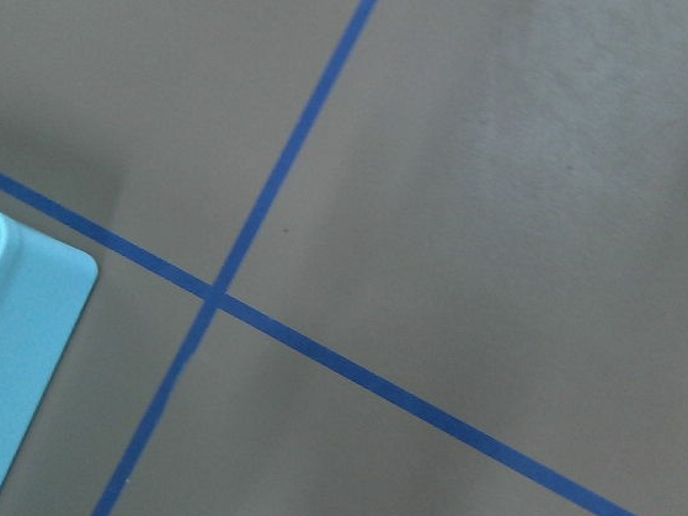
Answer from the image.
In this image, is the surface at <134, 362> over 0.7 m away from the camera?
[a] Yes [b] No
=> [b]
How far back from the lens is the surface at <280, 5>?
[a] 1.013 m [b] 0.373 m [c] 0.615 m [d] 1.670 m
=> [b]
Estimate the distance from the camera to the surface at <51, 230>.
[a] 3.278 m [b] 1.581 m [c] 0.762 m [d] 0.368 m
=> [d]
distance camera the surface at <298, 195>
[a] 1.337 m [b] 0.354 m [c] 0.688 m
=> [b]
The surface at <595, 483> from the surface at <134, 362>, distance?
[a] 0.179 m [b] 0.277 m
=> [b]
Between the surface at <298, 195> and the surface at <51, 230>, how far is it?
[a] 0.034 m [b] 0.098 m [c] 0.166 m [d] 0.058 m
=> [c]
